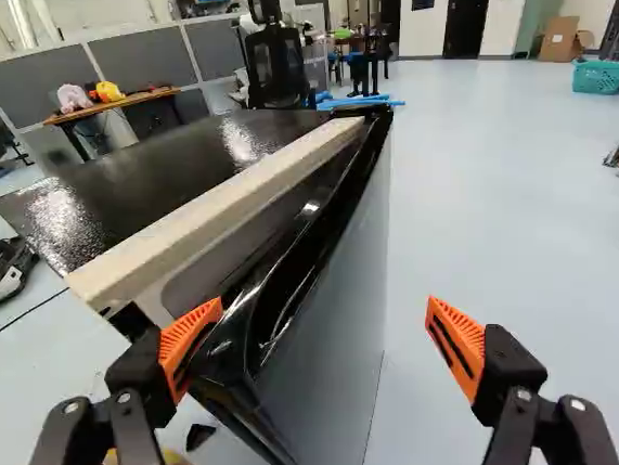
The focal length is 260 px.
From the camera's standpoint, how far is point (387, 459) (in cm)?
65.1

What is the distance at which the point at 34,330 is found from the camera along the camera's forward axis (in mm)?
1271

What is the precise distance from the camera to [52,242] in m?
0.247

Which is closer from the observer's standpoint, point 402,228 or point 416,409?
point 416,409

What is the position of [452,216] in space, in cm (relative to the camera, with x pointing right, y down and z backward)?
(83.5, -9.4, -146.9)

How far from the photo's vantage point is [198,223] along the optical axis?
0.227m

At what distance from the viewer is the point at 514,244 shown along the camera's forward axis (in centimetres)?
121.8

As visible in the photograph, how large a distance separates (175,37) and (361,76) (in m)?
2.478

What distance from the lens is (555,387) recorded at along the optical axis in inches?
28.09

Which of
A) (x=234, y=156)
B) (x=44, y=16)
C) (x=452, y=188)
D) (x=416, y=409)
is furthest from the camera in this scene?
(x=44, y=16)

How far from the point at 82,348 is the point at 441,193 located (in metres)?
2.089

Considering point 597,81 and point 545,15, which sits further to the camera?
point 545,15

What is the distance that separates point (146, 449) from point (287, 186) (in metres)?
0.264

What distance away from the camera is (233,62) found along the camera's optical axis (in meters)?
3.039

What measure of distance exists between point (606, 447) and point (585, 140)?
9.872 ft

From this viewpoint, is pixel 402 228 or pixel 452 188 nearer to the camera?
pixel 402 228

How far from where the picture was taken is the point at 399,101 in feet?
11.983

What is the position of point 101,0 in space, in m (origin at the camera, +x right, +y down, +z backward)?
(-4.294, -4.789, -5.613)

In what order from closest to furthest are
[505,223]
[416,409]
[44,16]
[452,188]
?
[416,409] → [505,223] → [452,188] → [44,16]

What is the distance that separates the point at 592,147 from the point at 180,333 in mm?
2942

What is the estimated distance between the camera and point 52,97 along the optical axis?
2.320 m

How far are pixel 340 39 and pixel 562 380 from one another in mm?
6205

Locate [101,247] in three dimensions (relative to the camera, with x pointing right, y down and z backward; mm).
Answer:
(-176, 13, -227)
